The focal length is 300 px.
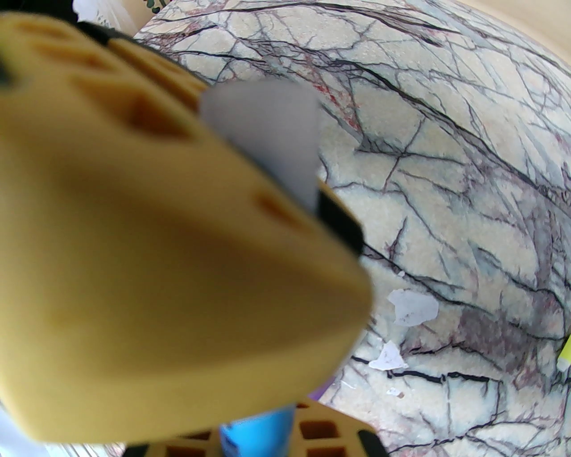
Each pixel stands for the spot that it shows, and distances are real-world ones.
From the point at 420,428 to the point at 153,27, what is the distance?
65.3 centimetres

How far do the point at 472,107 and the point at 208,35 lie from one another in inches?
13.29

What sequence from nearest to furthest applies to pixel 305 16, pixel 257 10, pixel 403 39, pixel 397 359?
pixel 397 359
pixel 403 39
pixel 305 16
pixel 257 10

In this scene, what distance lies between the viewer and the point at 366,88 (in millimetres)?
227

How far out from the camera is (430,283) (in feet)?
0.555

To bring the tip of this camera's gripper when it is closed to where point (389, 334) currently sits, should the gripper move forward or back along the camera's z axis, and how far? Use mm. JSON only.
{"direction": "forward", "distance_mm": 81}

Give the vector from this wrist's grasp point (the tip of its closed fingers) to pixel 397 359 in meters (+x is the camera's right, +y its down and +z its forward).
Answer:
(0.088, 0.034, 0.073)

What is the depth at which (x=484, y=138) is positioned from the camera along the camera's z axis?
0.175 m

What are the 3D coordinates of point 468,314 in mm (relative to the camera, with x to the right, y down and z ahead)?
(138, 54, 152)

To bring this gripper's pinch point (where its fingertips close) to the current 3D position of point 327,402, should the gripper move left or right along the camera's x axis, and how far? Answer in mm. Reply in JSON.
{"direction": "right", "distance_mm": 45}

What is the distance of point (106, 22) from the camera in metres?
0.442

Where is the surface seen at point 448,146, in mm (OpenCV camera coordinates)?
(147, -65, 187)

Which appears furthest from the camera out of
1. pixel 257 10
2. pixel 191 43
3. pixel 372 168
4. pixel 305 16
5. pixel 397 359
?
pixel 191 43

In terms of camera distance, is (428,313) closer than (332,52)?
Yes

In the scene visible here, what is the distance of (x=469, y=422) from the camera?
0.413 feet

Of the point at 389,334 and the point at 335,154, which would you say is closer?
the point at 389,334

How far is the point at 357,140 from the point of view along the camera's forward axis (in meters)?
0.217

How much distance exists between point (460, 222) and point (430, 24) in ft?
0.765

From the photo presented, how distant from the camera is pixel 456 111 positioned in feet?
0.624

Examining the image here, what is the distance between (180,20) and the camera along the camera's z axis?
0.393 meters

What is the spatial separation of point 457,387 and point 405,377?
0.040 metres

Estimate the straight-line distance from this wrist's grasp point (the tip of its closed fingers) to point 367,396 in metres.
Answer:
0.117

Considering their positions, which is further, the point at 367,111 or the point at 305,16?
the point at 305,16

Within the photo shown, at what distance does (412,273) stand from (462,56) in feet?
0.745

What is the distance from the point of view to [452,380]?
0.143 metres

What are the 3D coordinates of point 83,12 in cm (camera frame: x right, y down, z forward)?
(-35.4, -44.6, 39.0)

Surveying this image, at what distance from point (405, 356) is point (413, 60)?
253 mm
